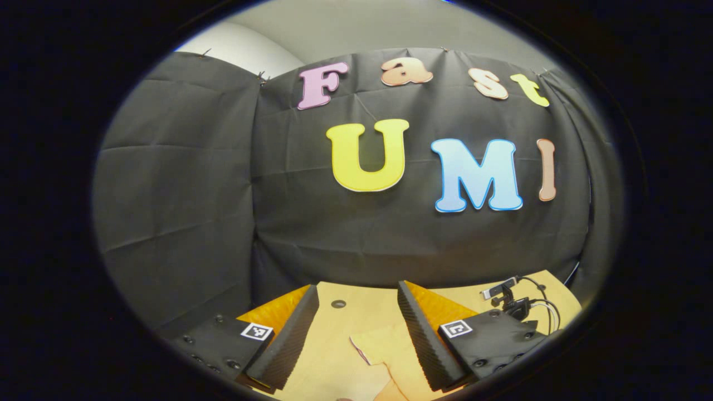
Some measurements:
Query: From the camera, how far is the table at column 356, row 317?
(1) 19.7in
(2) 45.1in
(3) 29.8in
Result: 1
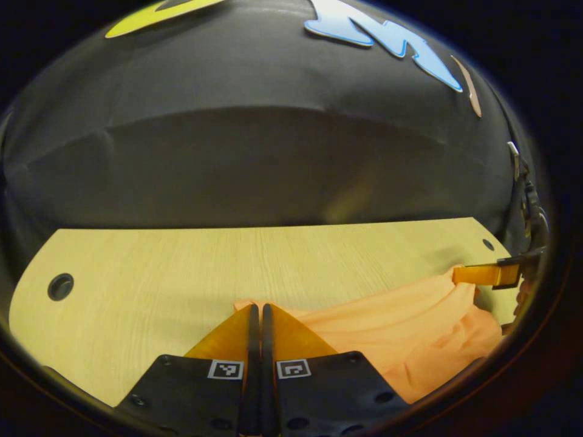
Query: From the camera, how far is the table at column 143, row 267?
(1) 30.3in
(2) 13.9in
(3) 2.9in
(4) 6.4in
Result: 4
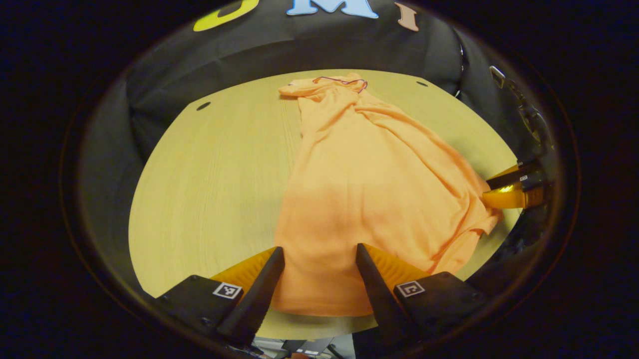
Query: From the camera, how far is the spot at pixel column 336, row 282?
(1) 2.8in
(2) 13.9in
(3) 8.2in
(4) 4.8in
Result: 4
